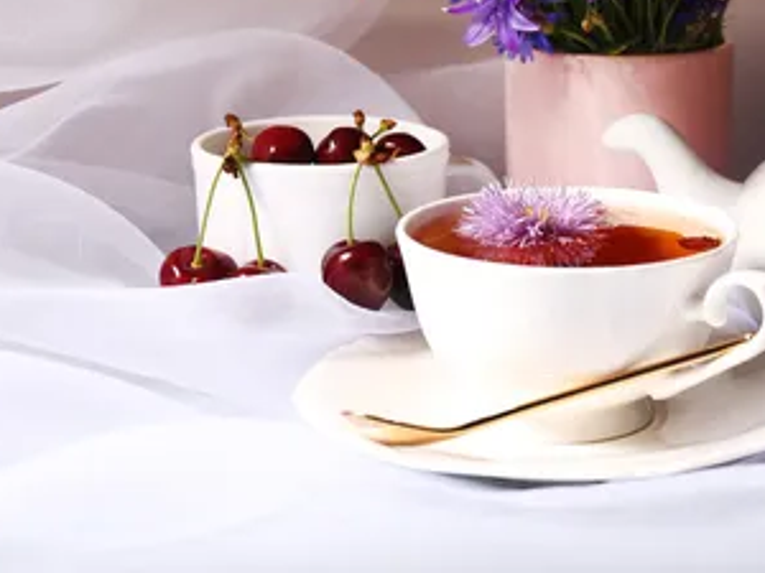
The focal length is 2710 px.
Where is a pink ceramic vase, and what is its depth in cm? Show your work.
Pixel: (608, 95)
Opposite edges: (506, 131), (733, 92)
Size in the image = sqrt((733 - 506)**2 + (131 - 92)**2) = 230 px
True size ~ 8.0 cm
Distance from the camera = focal length * true size / size in the image = 2710 * 8.0 / 230 = 94.3 cm
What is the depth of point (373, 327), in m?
0.87
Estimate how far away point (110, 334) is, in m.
0.85
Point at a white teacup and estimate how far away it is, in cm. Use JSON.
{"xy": [587, 317], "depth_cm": 78.9}
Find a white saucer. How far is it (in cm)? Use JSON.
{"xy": [493, 452], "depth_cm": 79.2}
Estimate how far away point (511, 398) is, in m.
0.81
